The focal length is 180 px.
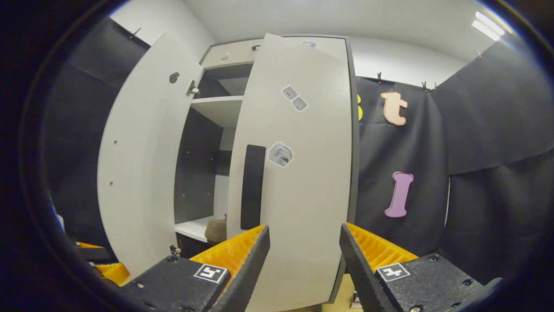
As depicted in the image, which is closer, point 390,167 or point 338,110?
point 338,110

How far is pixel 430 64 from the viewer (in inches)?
33.65

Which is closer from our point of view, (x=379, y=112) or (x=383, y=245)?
(x=383, y=245)

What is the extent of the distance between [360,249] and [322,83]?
1.361 feet

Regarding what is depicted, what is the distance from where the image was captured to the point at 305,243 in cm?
33.5

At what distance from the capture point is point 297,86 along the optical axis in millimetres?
385

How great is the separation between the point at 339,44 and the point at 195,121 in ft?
1.881

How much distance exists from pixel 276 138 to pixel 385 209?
0.824 meters

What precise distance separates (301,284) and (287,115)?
46.5 cm

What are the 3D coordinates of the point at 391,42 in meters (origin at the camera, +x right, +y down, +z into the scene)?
(1.013, -1.234, 1.021)

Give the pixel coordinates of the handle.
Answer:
[252, 186]

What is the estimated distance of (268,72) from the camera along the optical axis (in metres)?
0.381

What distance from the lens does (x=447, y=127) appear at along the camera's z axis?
665 millimetres

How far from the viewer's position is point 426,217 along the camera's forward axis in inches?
26.35

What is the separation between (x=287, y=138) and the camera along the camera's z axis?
36.6cm

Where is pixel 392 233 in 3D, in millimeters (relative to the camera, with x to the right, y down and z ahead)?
(647, 516, 743)

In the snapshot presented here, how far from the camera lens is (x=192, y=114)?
53.1 cm

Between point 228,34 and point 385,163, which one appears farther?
point 228,34
